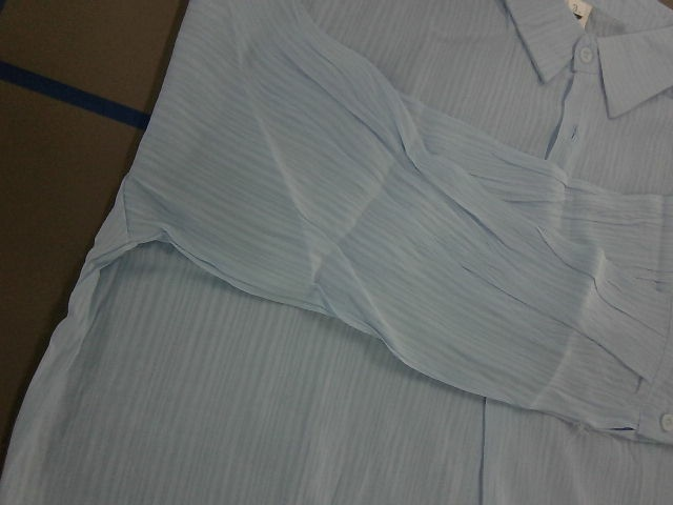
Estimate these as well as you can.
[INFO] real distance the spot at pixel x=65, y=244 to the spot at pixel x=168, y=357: 8 cm.
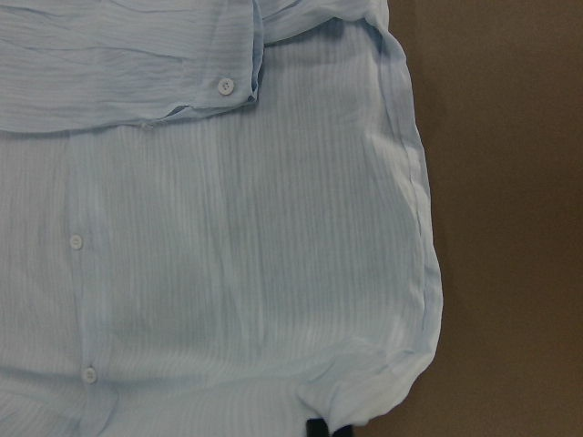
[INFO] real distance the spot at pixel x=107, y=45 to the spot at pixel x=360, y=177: 24 cm.
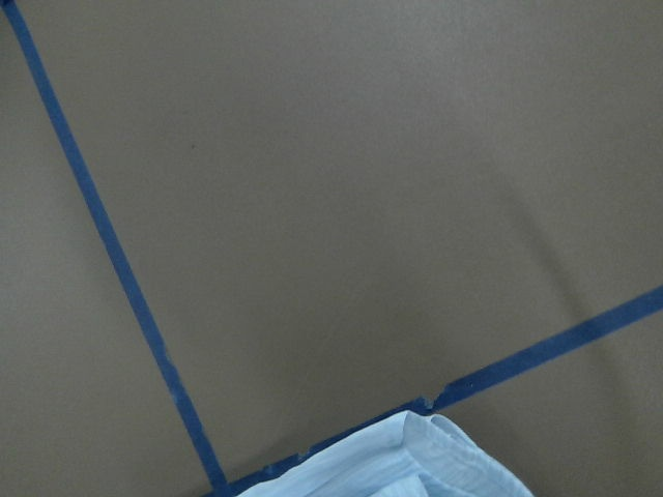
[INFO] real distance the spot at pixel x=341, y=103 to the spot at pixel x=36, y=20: 21 cm.
